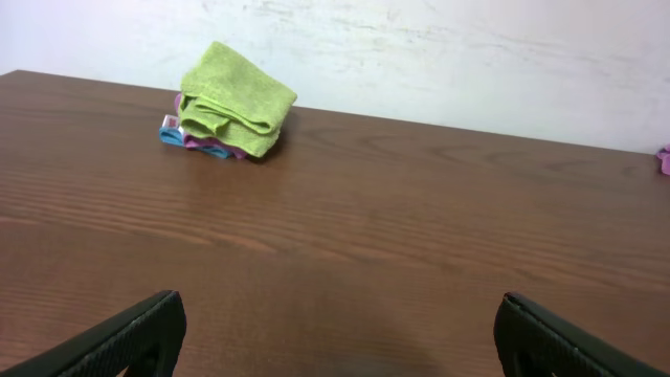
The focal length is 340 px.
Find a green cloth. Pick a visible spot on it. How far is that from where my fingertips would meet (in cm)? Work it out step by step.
Where the fingertips would meet: pixel (334, 309), depth ≈ 9.5 cm
Green cloth: pixel (236, 104), depth ≈ 41.0 cm
Ahead = object depth - fingertip depth = 41.0 - 9.5 = 31.5 cm
Right of the fingertips ≈ -12.2 cm
Down from the fingertips ≈ -13.7 cm
Total distance = √(ahead² + right² + down²) = √(31.5² + (-12.2)² + (-13.7)²) = 36.5 cm
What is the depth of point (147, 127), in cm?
48.8
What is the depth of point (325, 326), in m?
0.270
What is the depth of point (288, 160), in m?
0.462
